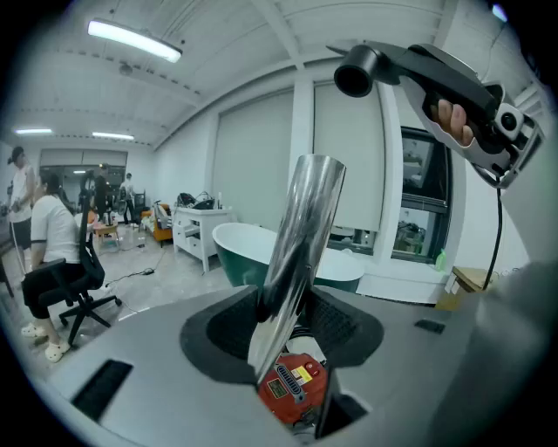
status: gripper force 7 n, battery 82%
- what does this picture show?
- a gripper holding a shiny metal cylinder in a bright white room, with a few people off to the left and another handheld gripper device at the upper right.
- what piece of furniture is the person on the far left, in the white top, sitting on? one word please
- chair
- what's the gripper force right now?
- the gripper force is 7 n.
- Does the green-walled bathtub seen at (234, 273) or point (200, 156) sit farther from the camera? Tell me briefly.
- Point (200, 156), by depth.
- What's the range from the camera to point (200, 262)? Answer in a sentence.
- I'd estimate 1.68 m.
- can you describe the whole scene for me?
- it's a wide fisheye view of a white room with ceiling lights and tall windows, some with blinds down. a gripper in the foreground has a shiny metal tube in its jaws, and a hand at the upper right holds another black and grey device. several people are over on the left, and there's a white cabinet with things on top toward the back.
